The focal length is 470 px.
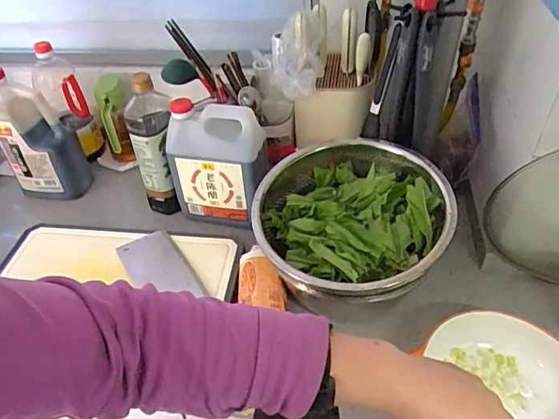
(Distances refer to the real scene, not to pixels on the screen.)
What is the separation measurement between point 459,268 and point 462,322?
14.7cm

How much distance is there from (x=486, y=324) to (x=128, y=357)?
0.494 m

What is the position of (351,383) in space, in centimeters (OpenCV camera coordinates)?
(5.2, 12.6, 34.6)

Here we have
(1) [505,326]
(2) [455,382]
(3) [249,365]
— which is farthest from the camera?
(1) [505,326]

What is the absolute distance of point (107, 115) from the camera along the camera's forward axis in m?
0.931

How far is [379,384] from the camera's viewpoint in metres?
0.351

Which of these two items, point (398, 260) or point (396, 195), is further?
point (396, 195)

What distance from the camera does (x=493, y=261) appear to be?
0.759 m

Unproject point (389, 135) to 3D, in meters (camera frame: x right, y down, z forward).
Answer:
(0.181, -0.123, 0.788)

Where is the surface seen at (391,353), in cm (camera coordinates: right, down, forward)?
(8.6, 11.1, 36.9)

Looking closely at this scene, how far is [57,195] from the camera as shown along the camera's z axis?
96.2 centimetres

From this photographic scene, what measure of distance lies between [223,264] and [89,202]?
364 mm

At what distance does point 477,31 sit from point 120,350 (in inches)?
30.88

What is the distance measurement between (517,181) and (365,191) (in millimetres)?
208

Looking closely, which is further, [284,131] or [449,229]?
[284,131]

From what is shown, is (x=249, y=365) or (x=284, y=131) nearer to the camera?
(x=249, y=365)

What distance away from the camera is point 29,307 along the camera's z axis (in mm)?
254

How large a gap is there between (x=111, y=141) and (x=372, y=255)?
646mm

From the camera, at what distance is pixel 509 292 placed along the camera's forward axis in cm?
76.5

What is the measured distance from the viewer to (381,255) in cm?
61.4

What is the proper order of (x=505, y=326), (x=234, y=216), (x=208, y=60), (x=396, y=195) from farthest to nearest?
(x=208, y=60)
(x=234, y=216)
(x=396, y=195)
(x=505, y=326)

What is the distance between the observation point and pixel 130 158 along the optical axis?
1.057 meters

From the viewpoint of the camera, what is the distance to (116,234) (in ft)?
2.784
